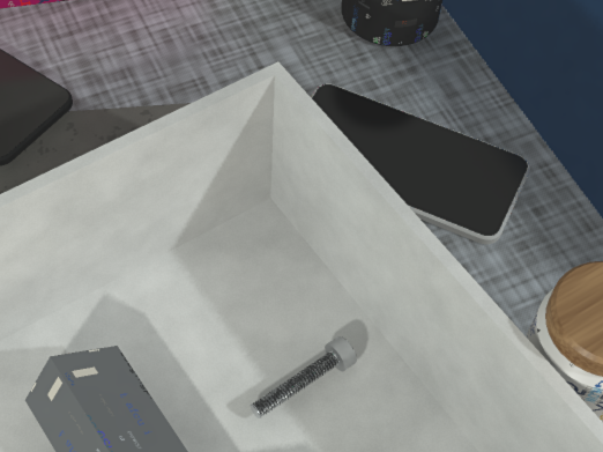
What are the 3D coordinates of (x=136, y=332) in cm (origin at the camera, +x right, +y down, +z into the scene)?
(-10.0, 6.4, 63.0)

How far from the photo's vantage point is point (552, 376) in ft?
1.621

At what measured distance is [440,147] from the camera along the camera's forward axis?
2.350 feet

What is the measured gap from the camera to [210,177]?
0.632m

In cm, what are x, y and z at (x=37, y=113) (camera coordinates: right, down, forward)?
(-18.1, -7.7, 71.7)

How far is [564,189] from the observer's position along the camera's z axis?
711mm

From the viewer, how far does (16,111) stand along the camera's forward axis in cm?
71.8

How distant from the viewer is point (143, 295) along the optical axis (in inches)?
25.40

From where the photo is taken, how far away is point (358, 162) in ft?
1.847

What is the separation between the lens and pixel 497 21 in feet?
3.705

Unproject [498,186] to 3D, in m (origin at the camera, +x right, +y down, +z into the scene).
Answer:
(0.131, -0.026, 0.699)

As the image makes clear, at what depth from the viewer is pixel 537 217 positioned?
696mm

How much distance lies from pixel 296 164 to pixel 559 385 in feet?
0.713
